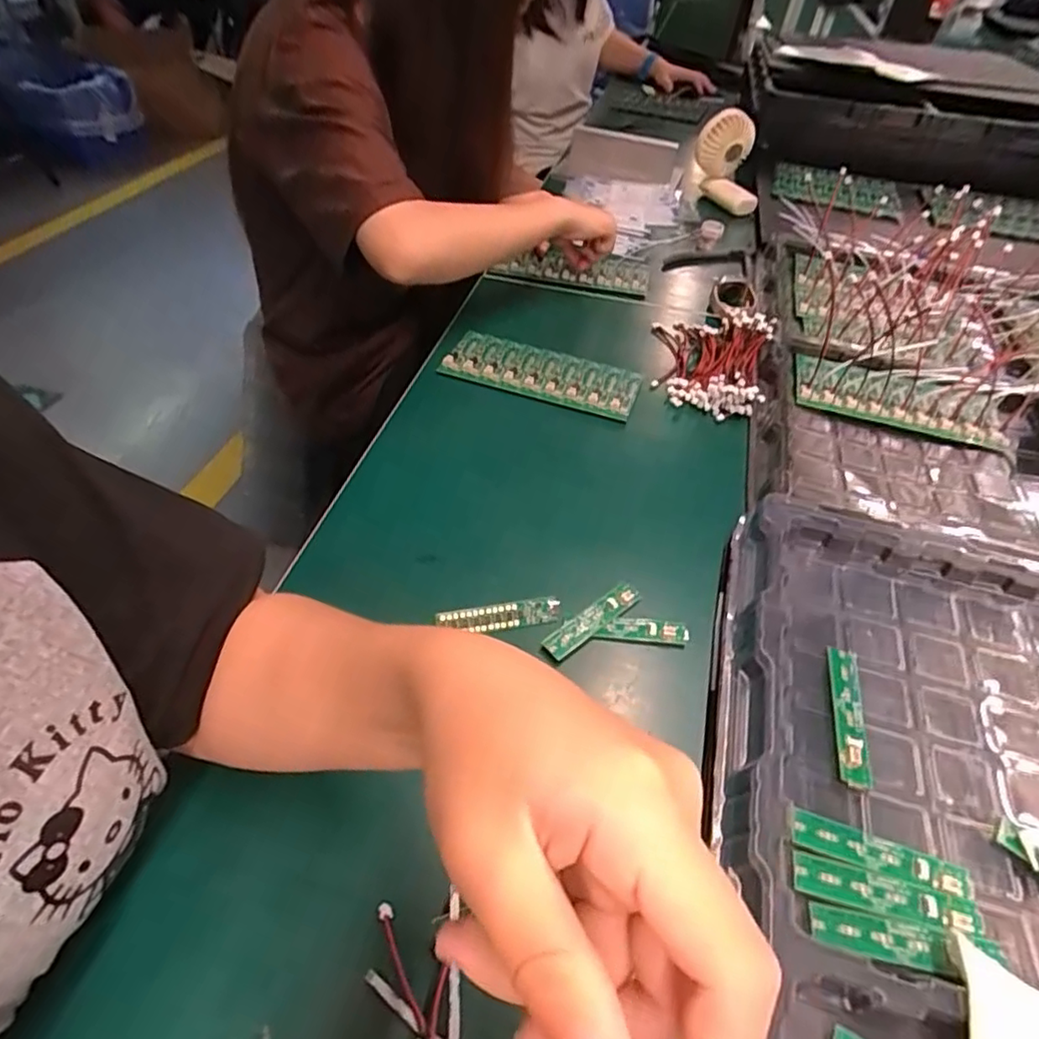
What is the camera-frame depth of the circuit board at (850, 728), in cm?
34.8
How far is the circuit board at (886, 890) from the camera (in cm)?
28.5
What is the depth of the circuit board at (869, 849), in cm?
29.6
